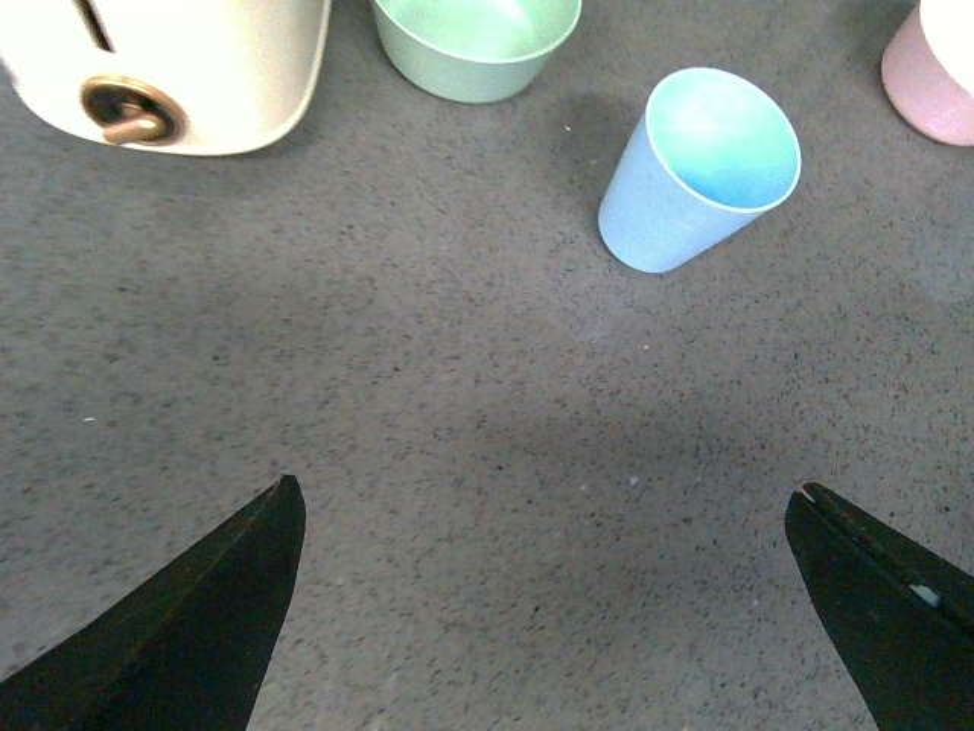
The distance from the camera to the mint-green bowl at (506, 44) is 0.368 m.
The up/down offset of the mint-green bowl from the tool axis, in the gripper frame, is 0.059 m up.
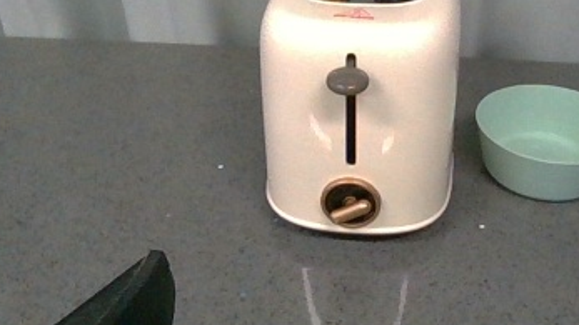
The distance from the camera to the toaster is 0.383 m.
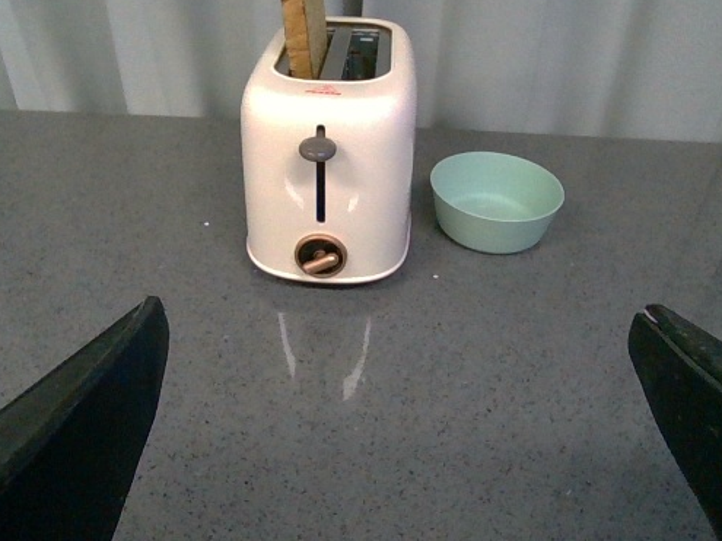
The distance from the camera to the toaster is 0.379 m.
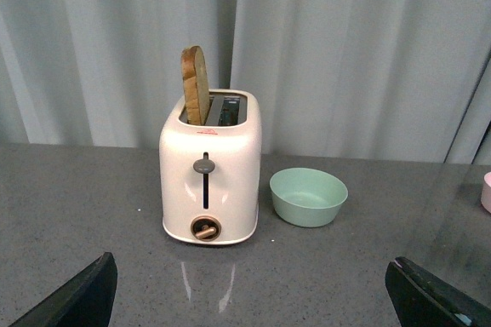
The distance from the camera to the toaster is 0.382 m.
